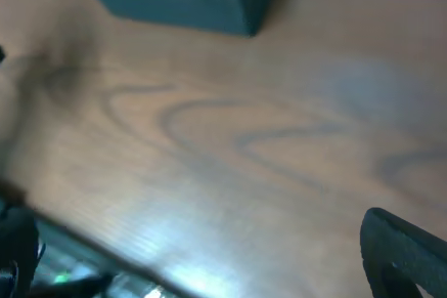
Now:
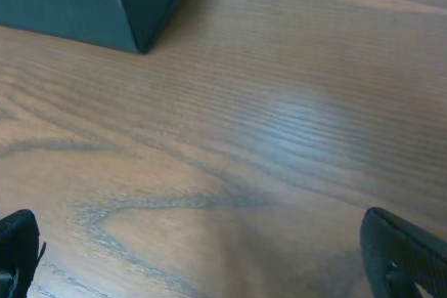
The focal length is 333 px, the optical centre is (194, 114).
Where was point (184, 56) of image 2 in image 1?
[280, 37]
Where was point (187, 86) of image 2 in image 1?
[284, 58]
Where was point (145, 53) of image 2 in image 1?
[252, 36]
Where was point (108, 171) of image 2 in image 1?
[242, 116]
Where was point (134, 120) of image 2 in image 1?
[252, 84]
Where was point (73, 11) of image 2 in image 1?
[206, 17]
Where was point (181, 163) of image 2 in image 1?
[286, 109]
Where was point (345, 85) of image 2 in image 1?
[395, 50]
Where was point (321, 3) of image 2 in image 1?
out of view
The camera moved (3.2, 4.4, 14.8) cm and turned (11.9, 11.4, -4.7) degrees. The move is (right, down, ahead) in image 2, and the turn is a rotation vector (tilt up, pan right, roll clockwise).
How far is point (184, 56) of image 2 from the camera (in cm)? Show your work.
In image 1: (280, 37)
Lens distortion: small
With the camera's turn undone = (280, 37) rotated by (-11.9, -11.4, 4.7) degrees = (213, 113)
Disparity in y = 113 - 56 = 57 px
Pixels from centre = 113 - 114 = -1 px
Depth = (focal length * move down - pixels from centre * move ahead) / disparity = (333 * 4.4 - (-1) * 14.8) / 57 = (1465.2 - (-14.8)) / 57 = 1480 / 57 = 26.0 cm
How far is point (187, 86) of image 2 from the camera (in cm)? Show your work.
In image 1: (284, 58)
Lens distortion: small
With the camera's turn undone = (284, 58) rotated by (-11.9, -11.4, 4.7) degrees = (216, 133)
Disparity in y = 133 - 86 = 47 px
Pixels from centre = 133 - 114 = 19 px
Depth = (focal length * move down - pixels from centre * move ahead) / disparity = (333 * 4.4 - 19 * 14.8) / 47 = (1465.2 - 281.2) / 47 = 1184 / 47 = 25.2 cm
